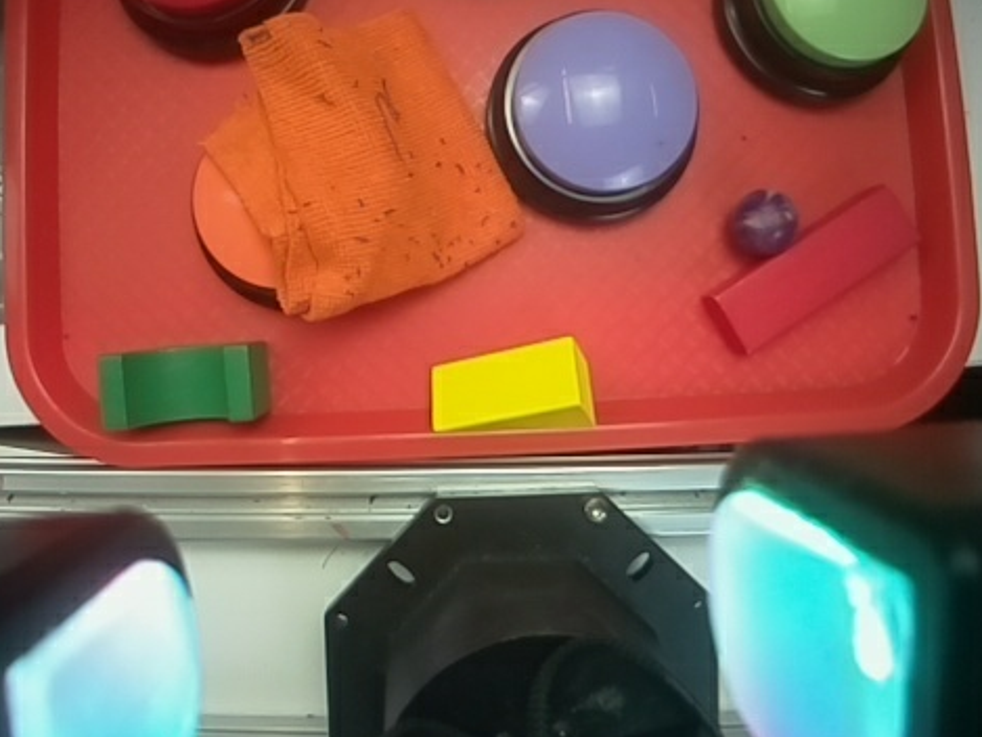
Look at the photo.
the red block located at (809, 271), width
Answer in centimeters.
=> The red block located at (809, 271) measures 2.8 centimeters across.
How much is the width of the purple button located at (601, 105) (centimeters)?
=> A grasp on the purple button located at (601, 105) requires a jaw opening of about 7.3 centimeters.
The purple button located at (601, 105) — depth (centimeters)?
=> In this image, the depth of the purple button located at (601, 105) is roughly 25.5 centimeters.
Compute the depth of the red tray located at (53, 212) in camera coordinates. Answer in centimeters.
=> The z-distance from the camera to the red tray located at (53, 212) is 29.3 centimeters.
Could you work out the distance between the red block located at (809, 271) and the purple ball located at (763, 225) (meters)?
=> A straight line from the red block located at (809, 271) to the purple ball located at (763, 225) would be 0.031 meters long.
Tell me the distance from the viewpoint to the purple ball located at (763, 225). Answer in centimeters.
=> In camera coordinates, the purple ball located at (763, 225) has a depth of 26.7 centimeters.
